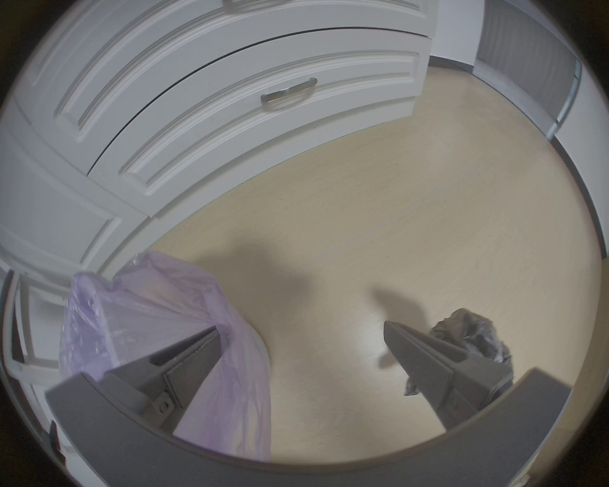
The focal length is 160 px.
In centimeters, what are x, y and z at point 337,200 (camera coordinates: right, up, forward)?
(6.8, 8.8, 32.4)

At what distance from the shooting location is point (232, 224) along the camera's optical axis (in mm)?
346

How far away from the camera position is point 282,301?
276mm

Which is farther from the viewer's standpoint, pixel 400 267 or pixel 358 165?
pixel 358 165

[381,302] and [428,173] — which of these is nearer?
[381,302]

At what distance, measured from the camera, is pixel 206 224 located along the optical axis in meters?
0.358

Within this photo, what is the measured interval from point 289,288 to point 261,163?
11.28 inches

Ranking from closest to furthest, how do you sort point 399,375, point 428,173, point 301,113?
point 399,375
point 301,113
point 428,173

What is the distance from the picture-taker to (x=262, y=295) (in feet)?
0.936

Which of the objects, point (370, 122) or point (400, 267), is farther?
point (370, 122)

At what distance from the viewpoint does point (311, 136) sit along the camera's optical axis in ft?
1.140

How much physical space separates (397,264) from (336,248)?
112 mm

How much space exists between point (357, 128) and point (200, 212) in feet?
1.537

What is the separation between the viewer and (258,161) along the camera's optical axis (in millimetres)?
347

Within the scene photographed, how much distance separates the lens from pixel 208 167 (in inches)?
11.52

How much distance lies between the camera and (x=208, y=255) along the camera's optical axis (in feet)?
1.091

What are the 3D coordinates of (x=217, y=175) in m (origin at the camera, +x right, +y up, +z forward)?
(-0.193, 0.152, 0.323)

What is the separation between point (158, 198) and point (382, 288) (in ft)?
1.581

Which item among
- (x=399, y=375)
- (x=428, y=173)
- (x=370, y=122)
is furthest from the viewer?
(x=370, y=122)

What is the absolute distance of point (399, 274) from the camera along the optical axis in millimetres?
257

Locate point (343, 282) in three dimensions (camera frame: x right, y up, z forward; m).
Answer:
(0.066, -0.065, 0.269)

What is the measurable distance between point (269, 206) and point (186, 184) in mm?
192

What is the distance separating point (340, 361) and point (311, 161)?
0.412 metres
